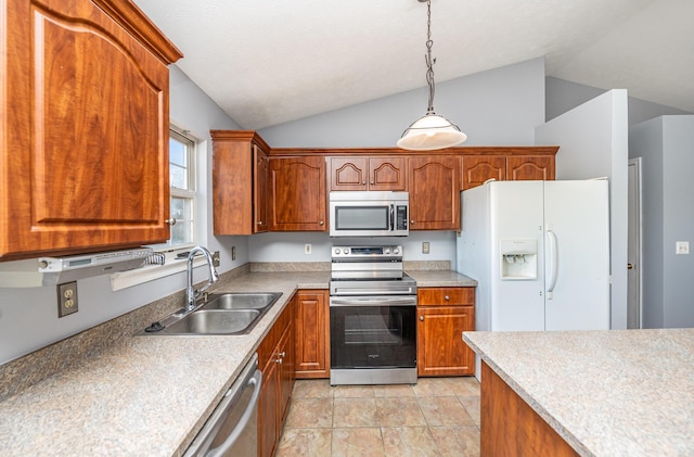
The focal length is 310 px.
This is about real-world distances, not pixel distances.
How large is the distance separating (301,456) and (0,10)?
214cm

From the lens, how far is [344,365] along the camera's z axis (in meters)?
2.52

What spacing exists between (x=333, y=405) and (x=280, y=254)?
1.48 m

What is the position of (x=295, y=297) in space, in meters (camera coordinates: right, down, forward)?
(-0.41, 0.56, 2.49)

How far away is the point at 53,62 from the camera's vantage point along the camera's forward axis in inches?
27.0

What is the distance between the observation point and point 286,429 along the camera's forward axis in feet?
6.63

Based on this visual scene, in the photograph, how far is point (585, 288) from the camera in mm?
2322

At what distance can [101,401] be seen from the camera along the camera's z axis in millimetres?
865

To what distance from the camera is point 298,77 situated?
2.29 metres

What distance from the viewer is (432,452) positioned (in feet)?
5.98

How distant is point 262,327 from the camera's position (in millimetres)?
1484

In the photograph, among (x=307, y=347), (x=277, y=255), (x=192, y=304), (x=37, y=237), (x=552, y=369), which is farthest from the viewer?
(x=277, y=255)

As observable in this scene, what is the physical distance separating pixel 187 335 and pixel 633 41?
14.5 feet

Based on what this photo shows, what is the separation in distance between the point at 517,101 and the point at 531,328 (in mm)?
2326

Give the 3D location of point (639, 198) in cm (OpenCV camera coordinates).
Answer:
(299, -31, 317)

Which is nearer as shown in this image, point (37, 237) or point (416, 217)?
point (37, 237)

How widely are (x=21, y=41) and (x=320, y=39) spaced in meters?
1.58

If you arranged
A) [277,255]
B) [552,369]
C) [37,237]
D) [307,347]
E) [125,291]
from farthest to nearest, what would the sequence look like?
[277,255] > [307,347] > [125,291] > [552,369] > [37,237]

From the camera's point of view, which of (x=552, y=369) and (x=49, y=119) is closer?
(x=49, y=119)

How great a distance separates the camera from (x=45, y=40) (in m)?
0.67

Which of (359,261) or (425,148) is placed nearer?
(425,148)

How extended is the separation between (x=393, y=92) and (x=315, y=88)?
962mm

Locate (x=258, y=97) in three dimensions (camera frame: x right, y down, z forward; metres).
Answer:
(-0.69, -1.02, 2.41)
